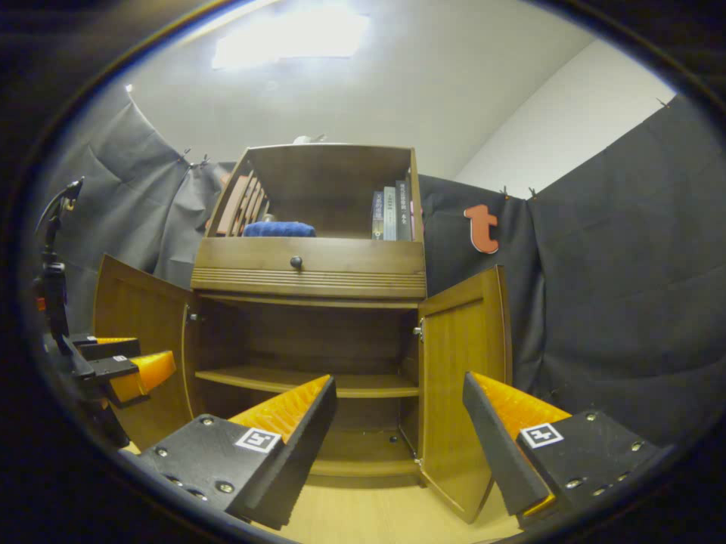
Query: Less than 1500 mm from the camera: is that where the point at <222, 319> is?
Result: yes
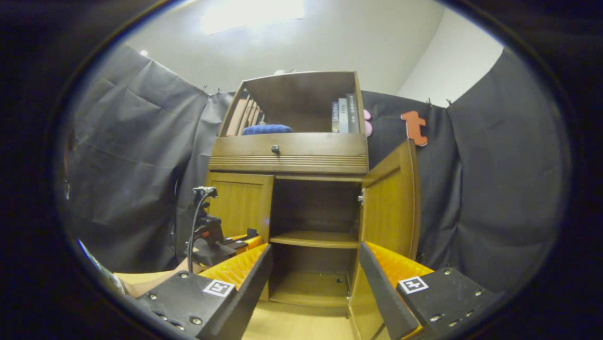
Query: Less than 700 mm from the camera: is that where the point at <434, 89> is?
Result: no
